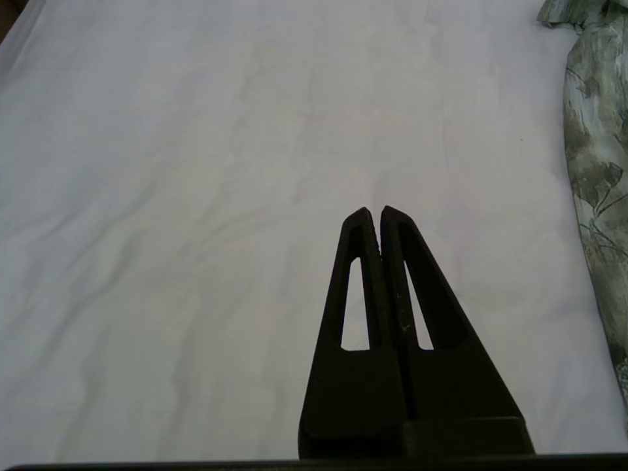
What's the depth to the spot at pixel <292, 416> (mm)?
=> 293
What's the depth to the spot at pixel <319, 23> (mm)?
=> 491
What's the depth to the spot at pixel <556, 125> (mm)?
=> 396
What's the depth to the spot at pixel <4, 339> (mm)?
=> 332
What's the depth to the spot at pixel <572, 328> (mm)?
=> 295
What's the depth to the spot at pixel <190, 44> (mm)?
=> 488
